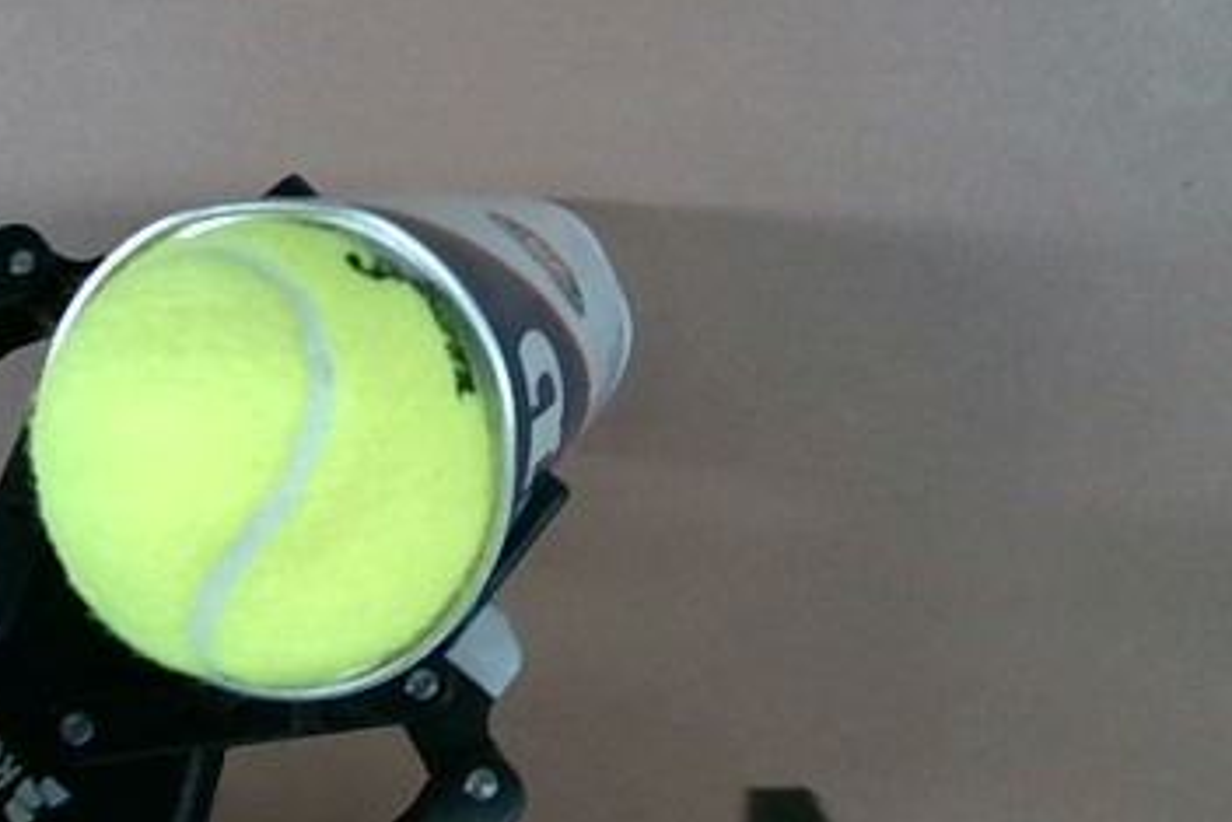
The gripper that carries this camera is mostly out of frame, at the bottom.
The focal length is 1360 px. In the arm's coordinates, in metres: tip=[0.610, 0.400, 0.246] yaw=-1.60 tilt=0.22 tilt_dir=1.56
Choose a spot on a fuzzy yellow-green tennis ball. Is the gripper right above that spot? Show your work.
Fuzzy yellow-green tennis ball: pixel (264, 442)
Spot straight below the gripper: (483, 618)
Gap right in the picture ≈ -0.017 m
Gap up in the picture ≈ 0.043 m
Picture right, in the arm's axes = (cos(yaw), sin(yaw)) = (cos(-1.60), sin(-1.60)) = (-0.029, -1.000)
Picture up, in the arm's axes = (-sin(yaw), cos(yaw)) = (1.000, -0.029)
Move = gap right * picture right + gap up * picture up = -0.017 * (-0.029, -1.000) + 0.043 * (1.000, -0.029) = (0.043, 0.016) m
Target = tip + move = (0.610, 0.400) + (0.043, 0.016) = (0.653, 0.416) m
Length of the move = sqrt(0.043^2 + 0.016^2) = 0.046 m
Lined up (within 0.02 m)? 0.046 >= 0.02, so no
